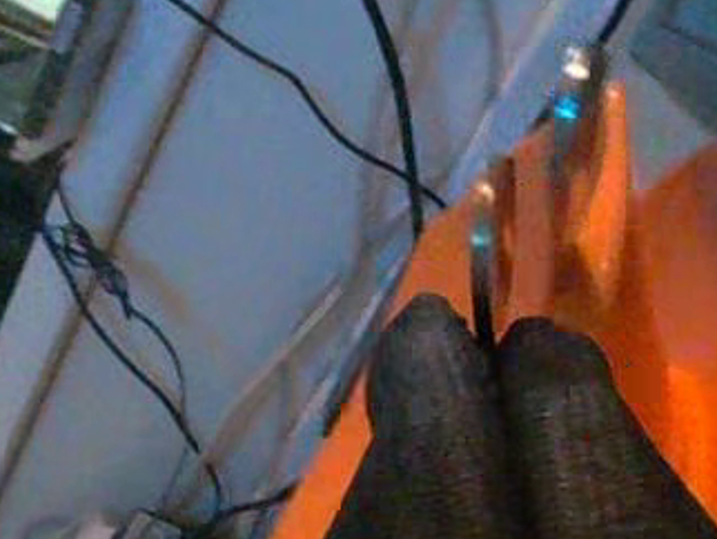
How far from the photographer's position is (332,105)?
512 millimetres

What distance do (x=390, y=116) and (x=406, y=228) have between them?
6.8cm

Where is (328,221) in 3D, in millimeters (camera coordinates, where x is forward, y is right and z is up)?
(538, -17, 28)

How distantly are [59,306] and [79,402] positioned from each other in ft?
0.265

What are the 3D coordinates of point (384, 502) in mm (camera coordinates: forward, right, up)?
(67, 2, -17)

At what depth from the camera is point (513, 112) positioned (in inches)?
19.74

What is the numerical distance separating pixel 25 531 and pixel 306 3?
443 mm

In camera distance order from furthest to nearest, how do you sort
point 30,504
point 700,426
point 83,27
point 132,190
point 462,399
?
point 30,504 → point 132,190 → point 83,27 → point 700,426 → point 462,399

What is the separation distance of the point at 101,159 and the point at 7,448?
0.754ft

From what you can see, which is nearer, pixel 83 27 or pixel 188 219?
pixel 83 27

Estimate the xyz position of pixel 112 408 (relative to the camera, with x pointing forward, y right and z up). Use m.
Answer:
(0.617, -0.165, -0.094)

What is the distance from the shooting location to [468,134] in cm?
52.1

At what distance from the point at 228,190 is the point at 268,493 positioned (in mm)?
210

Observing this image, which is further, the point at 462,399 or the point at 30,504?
the point at 30,504

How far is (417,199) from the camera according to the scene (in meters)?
0.466

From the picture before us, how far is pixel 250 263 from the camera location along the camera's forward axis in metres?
0.558

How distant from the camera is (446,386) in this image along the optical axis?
0.250 ft

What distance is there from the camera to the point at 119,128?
52.2cm

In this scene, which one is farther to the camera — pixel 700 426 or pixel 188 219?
pixel 188 219

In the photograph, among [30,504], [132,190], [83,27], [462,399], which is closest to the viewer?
[462,399]

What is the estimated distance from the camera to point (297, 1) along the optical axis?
494 millimetres

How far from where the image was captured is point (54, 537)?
0.678m
